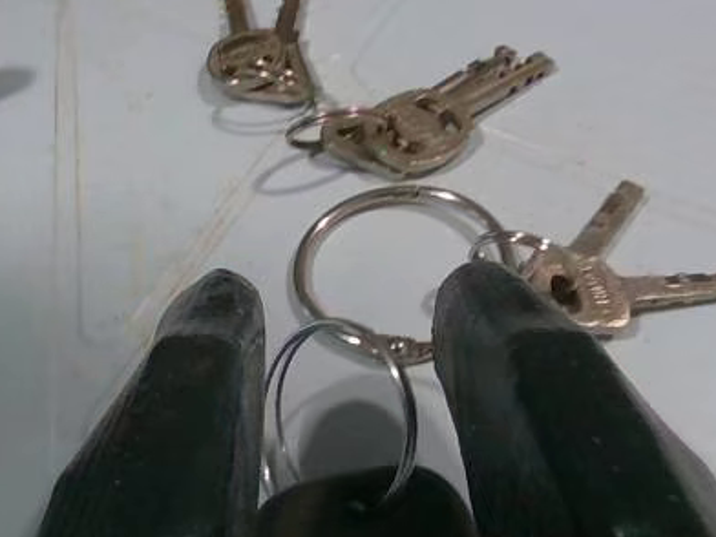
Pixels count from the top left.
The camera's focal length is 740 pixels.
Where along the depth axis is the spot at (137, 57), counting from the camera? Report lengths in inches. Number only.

8.2

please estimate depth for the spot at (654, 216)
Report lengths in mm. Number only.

160

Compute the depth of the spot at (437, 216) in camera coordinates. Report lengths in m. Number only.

0.161

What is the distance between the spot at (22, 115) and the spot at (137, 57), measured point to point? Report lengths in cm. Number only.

3.7

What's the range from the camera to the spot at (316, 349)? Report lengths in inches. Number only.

5.5

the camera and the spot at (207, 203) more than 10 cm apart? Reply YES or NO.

YES.

